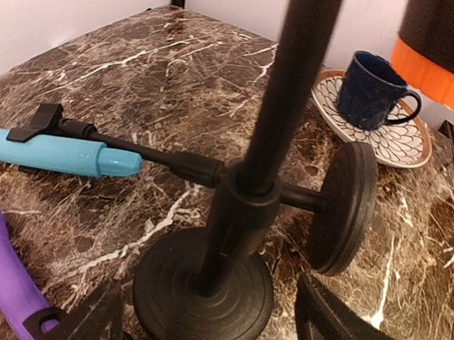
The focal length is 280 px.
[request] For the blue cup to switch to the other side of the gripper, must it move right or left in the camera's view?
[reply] Left.
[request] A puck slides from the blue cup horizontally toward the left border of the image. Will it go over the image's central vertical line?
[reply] Yes.
